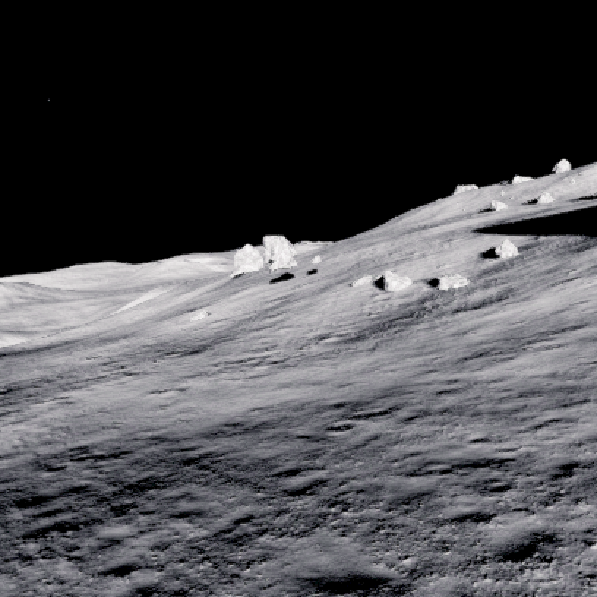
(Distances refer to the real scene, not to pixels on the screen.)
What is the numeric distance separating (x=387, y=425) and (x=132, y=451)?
25.6ft

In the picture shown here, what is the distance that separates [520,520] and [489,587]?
1637mm

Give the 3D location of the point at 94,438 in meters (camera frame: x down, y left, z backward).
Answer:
(5.20, 7.56, -16.11)

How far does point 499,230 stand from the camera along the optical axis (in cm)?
4166

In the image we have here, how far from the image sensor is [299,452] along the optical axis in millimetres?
11242

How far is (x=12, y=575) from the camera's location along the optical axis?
7.48 m

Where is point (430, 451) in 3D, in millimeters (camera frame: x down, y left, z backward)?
(3298, -2764, -10007)

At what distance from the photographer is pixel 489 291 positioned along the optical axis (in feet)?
83.8

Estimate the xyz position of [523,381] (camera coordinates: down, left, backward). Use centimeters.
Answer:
(231, -592, -1311)

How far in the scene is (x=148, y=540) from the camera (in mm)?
8118

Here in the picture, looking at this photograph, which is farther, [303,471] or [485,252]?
[485,252]

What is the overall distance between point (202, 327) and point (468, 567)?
37243 millimetres

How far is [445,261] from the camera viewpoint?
36.3 metres

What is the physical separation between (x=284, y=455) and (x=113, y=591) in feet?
17.4

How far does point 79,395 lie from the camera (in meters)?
25.2

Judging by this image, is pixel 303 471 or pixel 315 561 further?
pixel 303 471

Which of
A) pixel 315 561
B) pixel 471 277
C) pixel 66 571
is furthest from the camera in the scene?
pixel 471 277

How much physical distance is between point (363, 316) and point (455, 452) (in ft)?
63.1

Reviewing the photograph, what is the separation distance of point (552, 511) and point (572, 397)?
4.99 meters

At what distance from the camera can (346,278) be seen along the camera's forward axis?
4298 centimetres

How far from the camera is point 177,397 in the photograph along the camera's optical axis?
20.3 metres

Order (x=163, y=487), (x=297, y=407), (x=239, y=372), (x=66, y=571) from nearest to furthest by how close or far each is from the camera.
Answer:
(x=66, y=571) → (x=163, y=487) → (x=297, y=407) → (x=239, y=372)

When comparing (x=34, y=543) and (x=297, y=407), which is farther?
(x=297, y=407)
